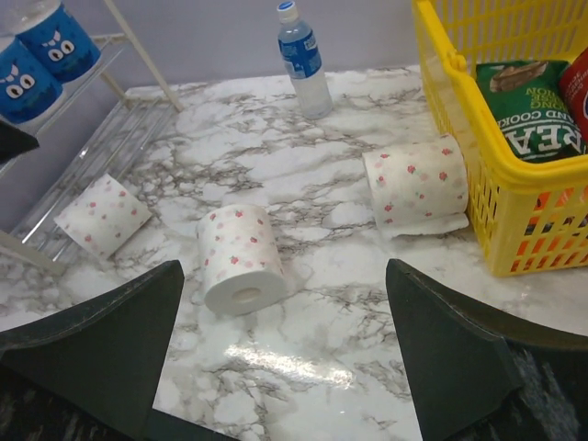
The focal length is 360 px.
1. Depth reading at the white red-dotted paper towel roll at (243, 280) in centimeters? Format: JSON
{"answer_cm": 44.3}
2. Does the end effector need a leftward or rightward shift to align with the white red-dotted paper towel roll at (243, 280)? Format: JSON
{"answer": "left"}
